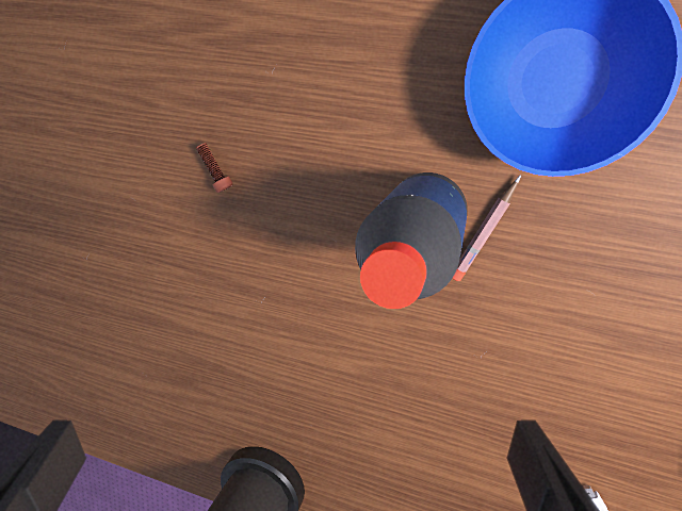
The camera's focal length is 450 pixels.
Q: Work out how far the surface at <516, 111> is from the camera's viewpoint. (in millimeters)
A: 296 millimeters
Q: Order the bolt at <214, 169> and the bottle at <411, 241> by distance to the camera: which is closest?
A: the bottle
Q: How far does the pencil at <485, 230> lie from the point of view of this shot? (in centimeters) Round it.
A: 32 centimeters
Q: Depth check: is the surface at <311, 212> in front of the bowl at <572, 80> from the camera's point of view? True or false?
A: false
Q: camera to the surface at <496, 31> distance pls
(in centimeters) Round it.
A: 27 centimeters
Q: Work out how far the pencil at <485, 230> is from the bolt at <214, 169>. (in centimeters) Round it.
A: 22 centimeters
